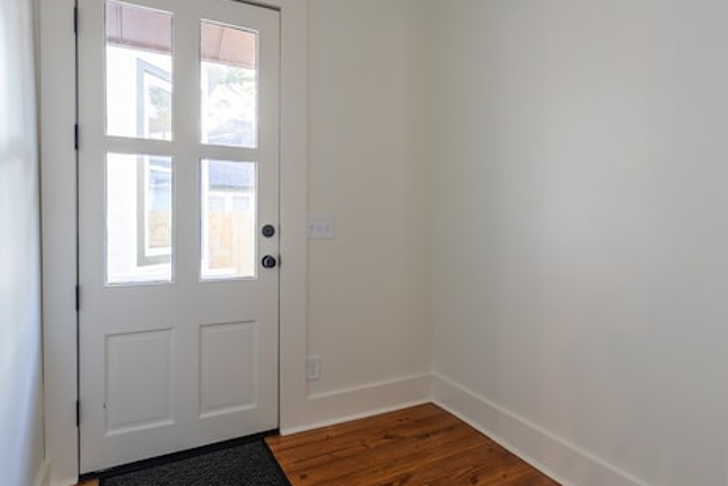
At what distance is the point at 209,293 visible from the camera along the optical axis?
2.00 meters

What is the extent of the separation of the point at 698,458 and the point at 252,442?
1.82 m

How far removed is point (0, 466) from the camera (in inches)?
45.2

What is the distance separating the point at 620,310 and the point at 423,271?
1.15 m

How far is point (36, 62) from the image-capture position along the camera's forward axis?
1.61 metres

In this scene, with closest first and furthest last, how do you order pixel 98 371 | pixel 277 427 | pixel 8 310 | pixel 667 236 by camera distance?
1. pixel 8 310
2. pixel 667 236
3. pixel 98 371
4. pixel 277 427

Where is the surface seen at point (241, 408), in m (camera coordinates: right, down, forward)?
(-0.63, 0.83, 2.10)

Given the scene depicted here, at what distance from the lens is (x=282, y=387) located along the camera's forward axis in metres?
2.19

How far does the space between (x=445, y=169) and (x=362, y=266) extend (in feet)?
2.53

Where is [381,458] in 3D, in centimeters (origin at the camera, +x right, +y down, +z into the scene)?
(8, 101, 199)

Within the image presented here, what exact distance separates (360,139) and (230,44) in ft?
2.75

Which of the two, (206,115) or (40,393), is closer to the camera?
(40,393)

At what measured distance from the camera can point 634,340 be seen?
1.61 metres

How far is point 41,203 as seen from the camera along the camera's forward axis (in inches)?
64.8

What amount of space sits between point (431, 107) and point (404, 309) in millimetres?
1263

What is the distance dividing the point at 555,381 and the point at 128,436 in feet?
6.37

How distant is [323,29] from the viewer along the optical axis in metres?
2.21

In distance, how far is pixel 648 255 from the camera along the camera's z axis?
1.55 meters

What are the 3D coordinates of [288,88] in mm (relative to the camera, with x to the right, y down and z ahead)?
(-399, -811, 2114)

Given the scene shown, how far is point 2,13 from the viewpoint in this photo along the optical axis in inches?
47.4

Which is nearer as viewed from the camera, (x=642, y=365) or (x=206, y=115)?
(x=642, y=365)

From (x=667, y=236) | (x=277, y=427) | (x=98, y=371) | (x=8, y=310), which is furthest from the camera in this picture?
(x=277, y=427)
